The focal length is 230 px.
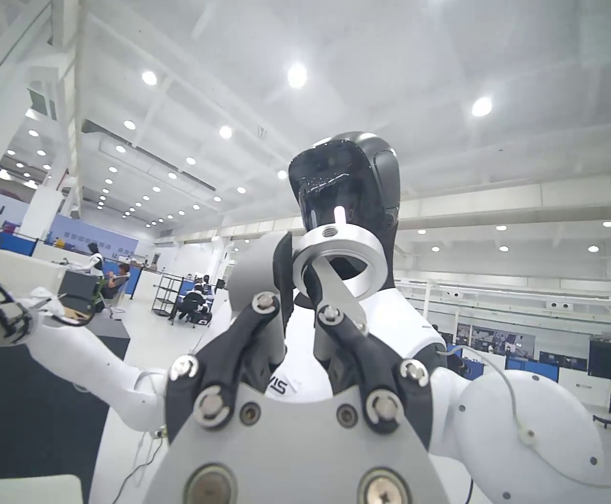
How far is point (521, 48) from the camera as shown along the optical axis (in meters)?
3.135

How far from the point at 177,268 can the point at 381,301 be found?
8088mm

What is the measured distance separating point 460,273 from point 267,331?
9.653 m

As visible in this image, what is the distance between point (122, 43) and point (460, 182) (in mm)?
8406

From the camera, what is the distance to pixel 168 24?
12.314 ft

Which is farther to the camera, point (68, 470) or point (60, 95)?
point (60, 95)

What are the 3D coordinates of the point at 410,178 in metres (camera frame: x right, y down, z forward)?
(3.128, -2.158, 6.292)

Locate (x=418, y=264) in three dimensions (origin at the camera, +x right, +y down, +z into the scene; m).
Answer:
(4.539, 0.345, 8.550)

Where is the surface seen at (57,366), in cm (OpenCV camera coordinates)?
(-46.5, 21.4, 40.3)

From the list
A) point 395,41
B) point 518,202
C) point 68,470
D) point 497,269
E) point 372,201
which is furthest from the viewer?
point 497,269

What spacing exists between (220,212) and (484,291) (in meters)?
9.832

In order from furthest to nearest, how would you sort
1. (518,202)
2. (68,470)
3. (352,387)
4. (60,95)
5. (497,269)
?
(497,269)
(518,202)
(60,95)
(68,470)
(352,387)

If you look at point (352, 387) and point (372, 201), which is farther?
point (372, 201)

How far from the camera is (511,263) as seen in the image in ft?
22.623

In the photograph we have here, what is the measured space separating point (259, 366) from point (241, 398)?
0.064 feet

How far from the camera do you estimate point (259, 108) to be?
5085 mm

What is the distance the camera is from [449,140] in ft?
16.220

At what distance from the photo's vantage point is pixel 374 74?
13.263ft

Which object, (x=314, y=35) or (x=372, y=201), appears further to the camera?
(x=314, y=35)

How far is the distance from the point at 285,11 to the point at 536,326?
1014.3 centimetres

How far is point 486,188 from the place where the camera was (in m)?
5.996

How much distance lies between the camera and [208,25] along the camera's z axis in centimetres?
371.0

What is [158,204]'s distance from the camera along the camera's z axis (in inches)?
317.00
